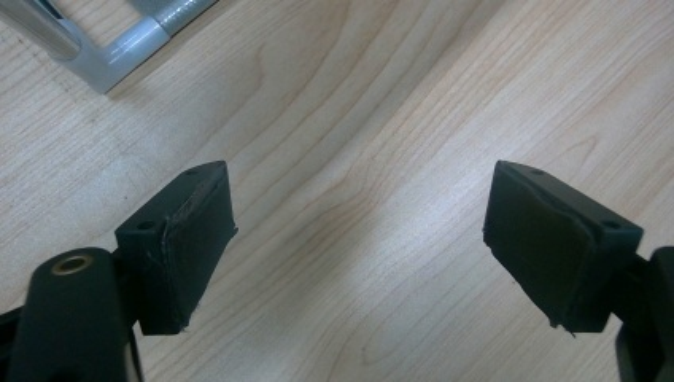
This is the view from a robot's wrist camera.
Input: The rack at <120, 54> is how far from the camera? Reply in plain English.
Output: It's 13.1 centimetres away.
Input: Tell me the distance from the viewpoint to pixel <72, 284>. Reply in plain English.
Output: I'd estimate 6.4 centimetres.
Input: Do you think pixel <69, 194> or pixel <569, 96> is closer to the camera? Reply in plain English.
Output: Looks like pixel <69, 194>.
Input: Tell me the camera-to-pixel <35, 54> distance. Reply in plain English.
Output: Its depth is about 13.5 centimetres.
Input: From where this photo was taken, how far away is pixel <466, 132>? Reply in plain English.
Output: I'd say 15.8 centimetres.
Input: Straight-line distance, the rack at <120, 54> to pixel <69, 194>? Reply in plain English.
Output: ~5.8 centimetres
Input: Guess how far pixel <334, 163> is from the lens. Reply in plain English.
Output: Around 14.9 centimetres.
